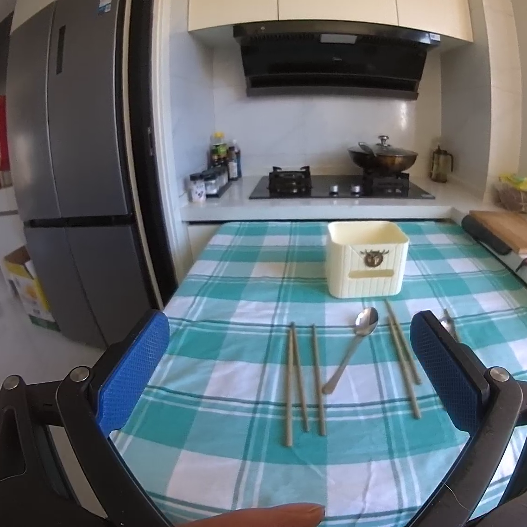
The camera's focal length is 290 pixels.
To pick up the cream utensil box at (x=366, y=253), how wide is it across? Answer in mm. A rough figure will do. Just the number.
165
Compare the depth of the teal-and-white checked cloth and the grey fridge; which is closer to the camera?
teal-and-white checked cloth
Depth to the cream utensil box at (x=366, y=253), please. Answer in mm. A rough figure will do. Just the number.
539
